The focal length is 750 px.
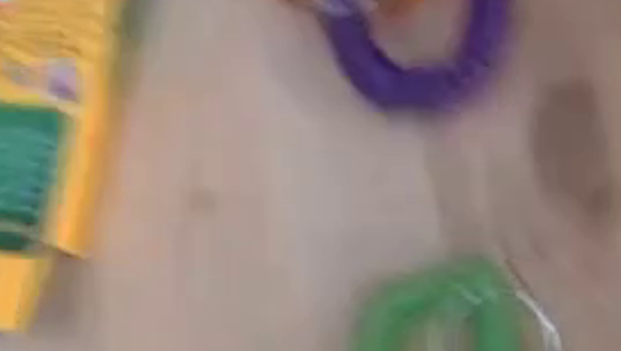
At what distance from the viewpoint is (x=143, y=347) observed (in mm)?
174

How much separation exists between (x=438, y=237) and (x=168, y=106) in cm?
7.3

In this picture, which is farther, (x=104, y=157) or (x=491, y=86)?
(x=104, y=157)

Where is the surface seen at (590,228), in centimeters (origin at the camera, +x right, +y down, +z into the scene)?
(6.0, 1.1, 15.1)

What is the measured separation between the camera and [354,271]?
0.16 meters

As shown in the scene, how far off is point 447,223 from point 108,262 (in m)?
0.08

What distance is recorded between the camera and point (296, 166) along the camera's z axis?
0.17 metres

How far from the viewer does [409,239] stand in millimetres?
162

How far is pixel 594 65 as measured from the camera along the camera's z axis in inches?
6.28

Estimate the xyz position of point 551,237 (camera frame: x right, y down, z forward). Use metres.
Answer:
(0.052, 0.013, 0.153)

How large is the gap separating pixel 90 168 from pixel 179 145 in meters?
0.02

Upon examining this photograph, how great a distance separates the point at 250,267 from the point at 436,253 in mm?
43

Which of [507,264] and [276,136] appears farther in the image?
[276,136]

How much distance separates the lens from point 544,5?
0.17 meters

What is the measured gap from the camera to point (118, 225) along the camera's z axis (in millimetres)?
183

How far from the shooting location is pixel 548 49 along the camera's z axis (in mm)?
164

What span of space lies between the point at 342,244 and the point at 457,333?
0.03m

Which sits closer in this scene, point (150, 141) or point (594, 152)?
point (594, 152)

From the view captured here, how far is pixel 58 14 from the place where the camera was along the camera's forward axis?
0.19 meters

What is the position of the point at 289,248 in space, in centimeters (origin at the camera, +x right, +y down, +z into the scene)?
(-0.4, 1.7, 16.9)
